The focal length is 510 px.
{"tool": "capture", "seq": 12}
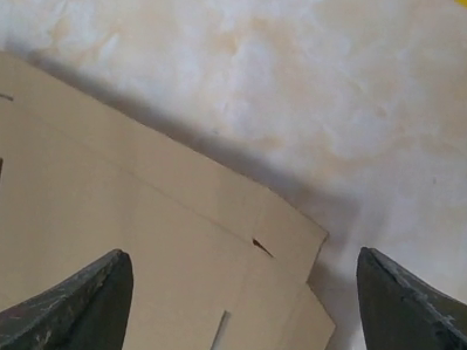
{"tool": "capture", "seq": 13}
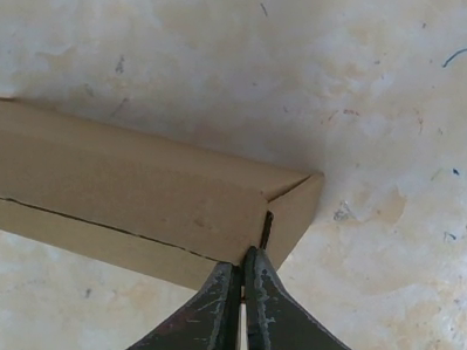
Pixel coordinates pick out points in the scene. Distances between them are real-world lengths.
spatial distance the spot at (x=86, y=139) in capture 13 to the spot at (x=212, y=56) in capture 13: 100 mm
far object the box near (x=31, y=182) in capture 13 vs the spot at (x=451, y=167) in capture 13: the spot at (x=451, y=167) in capture 13
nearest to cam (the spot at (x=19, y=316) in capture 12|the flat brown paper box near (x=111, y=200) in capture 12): the spot at (x=19, y=316) in capture 12
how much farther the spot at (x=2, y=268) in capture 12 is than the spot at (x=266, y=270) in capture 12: 114 mm
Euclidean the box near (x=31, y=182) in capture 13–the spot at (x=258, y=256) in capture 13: 79 mm
